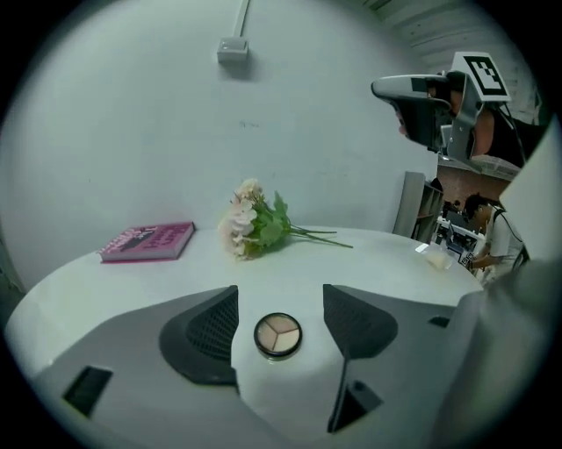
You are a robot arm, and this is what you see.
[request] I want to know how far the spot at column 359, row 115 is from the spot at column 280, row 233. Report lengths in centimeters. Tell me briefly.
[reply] About 59.1 cm.
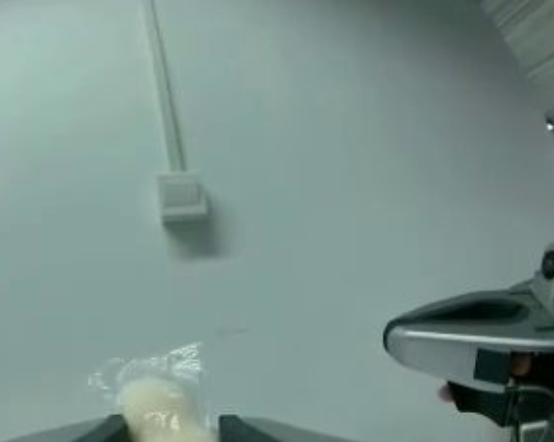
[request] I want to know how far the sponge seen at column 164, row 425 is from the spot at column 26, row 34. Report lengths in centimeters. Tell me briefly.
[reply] About 92.4 cm.
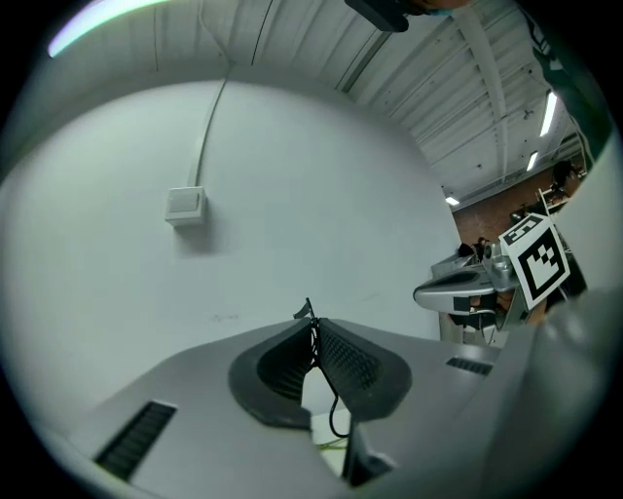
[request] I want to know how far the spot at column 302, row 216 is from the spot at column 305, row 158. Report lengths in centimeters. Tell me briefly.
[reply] About 24.4 cm.
